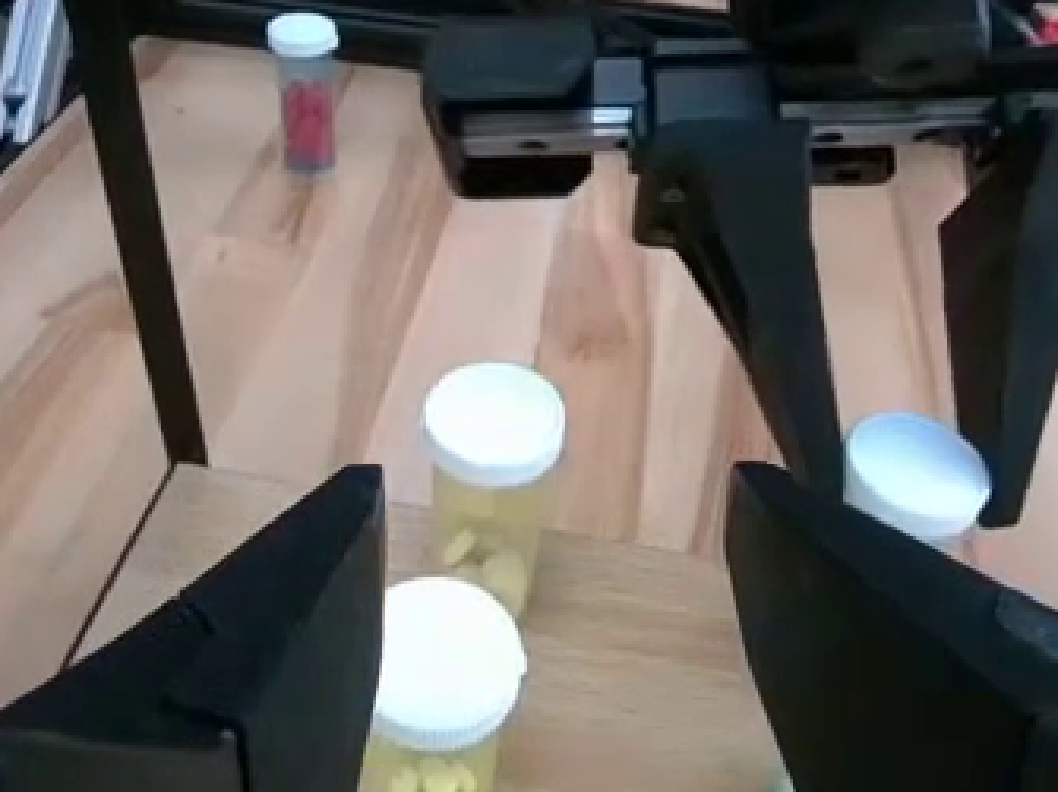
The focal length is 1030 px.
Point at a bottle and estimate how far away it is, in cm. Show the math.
Location: (494, 424)
Edges: (434, 490), (547, 490)
Size in pixels = 547 - 434 = 113 px
Real size ≈ 2.1 cm
Depth = focal length · real size / size in pixels = 1030 · 2.1 / 113 = 19.1 cm
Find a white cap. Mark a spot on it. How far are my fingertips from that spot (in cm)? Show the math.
Where the fingertips would meet: at (579, 517), depth ≈ 10.9 cm
White cap: at (450, 667), depth ≈ 15.3 cm
Forward = object depth - fingertip depth = 15.3 - 10.9 = 4.4 cm
Right of the fingertips ≈ -1.5 cm
Down from the fingertips ≈ 3.0 cm
Distance = √(forward² + right² + down²) = √(4.4² + (-1.5)² + 3.0²) = 5.5 cm
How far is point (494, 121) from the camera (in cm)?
19.6
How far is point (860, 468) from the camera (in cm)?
18.7
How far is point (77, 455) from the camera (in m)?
0.32
